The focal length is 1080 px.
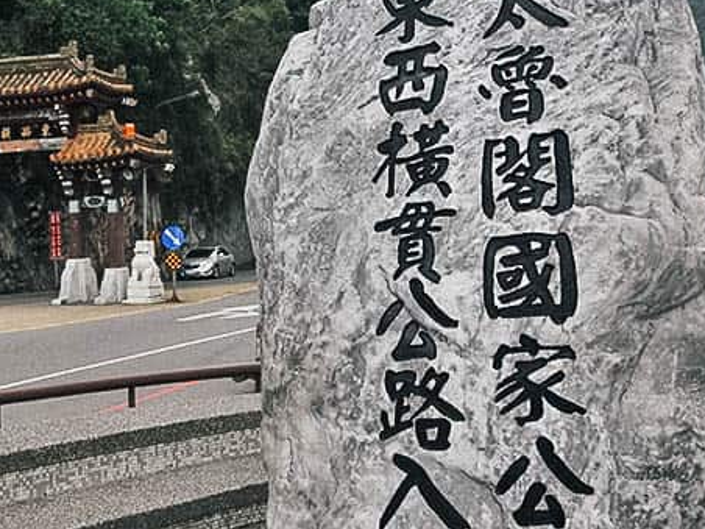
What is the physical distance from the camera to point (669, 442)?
2886mm

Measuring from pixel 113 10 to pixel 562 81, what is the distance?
25.7 meters

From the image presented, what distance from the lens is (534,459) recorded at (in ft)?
9.54

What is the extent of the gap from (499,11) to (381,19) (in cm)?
34

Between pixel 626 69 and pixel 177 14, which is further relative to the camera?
pixel 177 14

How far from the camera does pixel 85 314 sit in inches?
710

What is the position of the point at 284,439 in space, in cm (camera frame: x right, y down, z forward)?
(-20, 50, 308)

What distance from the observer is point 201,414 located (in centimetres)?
602

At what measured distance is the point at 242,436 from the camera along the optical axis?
6273mm

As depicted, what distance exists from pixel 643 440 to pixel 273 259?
3.62 ft

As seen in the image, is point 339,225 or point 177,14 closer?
point 339,225

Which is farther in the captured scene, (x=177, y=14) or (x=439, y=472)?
(x=177, y=14)

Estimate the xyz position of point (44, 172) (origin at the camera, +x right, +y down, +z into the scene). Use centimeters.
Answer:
(-754, -226, 2557)

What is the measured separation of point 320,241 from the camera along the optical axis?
312 cm

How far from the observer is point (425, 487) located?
2.94 metres

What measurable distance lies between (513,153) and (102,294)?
62.0 ft

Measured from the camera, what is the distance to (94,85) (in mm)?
20973

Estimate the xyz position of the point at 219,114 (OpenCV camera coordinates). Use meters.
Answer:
(-4.34, -4.85, 34.52)

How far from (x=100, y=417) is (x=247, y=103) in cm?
3085

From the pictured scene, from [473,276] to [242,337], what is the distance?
452 inches

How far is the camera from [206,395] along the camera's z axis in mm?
8261
